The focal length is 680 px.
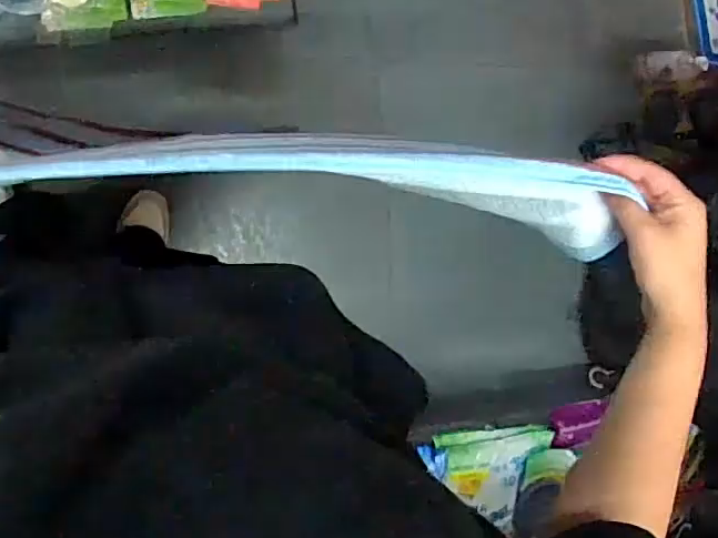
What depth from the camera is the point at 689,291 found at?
438 mm

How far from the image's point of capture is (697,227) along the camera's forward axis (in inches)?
17.57

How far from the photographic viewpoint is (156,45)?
1.13 metres

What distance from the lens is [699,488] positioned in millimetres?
1507

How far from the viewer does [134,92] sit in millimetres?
1212

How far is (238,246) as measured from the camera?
130.3 cm

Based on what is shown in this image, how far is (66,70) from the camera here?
109.7cm

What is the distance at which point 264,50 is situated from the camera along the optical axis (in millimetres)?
1238

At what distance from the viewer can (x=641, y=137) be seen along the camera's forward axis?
1.66 metres
